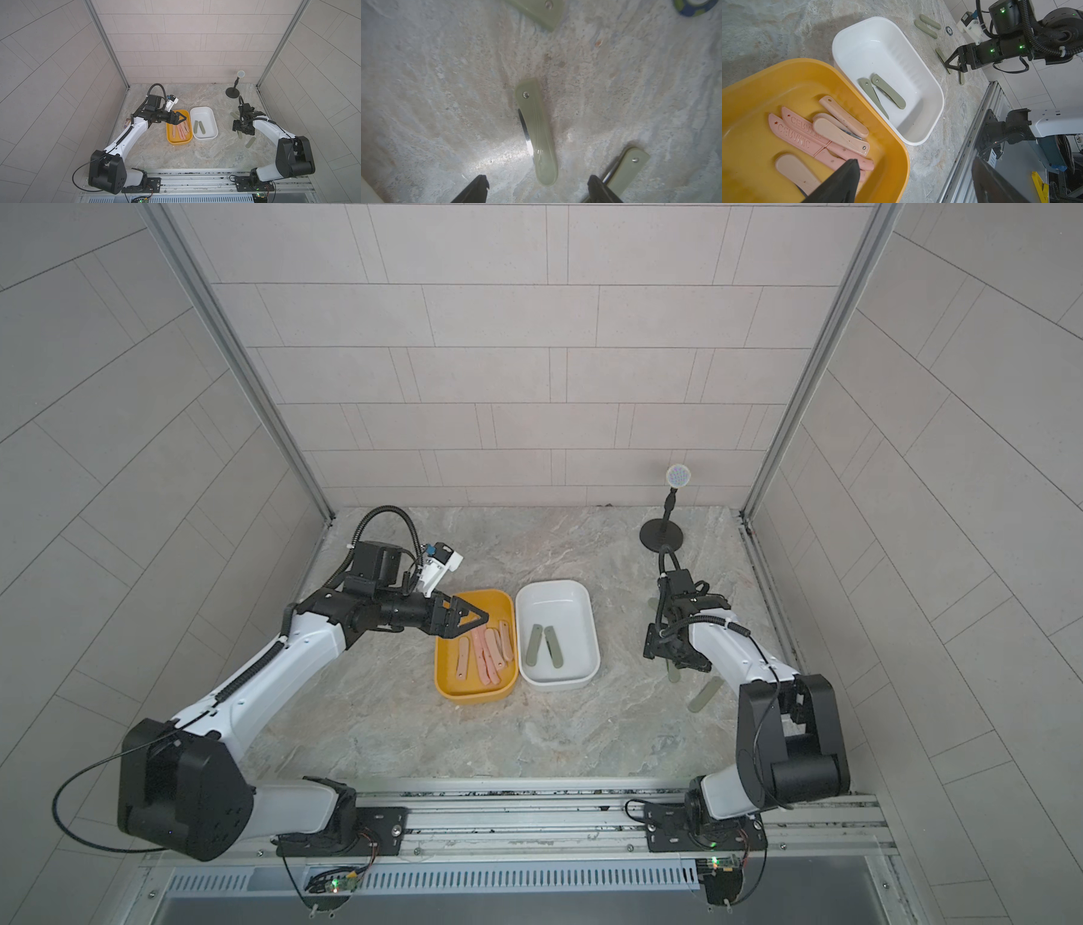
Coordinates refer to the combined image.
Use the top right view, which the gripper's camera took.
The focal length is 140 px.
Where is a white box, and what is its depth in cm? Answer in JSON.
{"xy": [938, 91], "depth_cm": 33.9}
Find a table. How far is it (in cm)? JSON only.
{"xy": [906, 5], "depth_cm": 44.9}
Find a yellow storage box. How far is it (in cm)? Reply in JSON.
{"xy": [895, 147], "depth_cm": 24.7}
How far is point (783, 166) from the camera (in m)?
0.185
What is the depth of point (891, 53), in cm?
35.1
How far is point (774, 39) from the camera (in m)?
0.226
